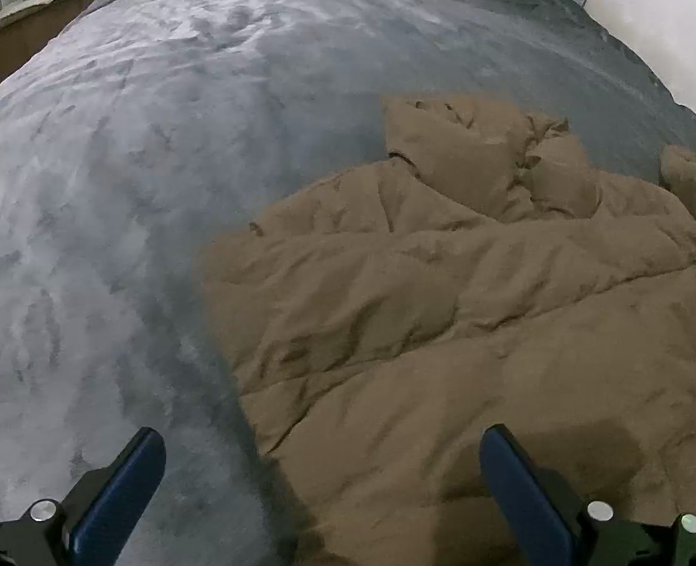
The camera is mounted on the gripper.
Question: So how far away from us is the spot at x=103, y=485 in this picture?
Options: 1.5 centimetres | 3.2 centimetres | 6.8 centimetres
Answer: 6.8 centimetres

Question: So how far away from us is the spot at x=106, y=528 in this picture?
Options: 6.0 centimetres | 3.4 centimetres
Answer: 6.0 centimetres

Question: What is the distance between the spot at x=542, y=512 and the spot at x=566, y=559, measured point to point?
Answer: 1.6 centimetres

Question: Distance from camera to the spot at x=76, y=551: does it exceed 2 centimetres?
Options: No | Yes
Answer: Yes

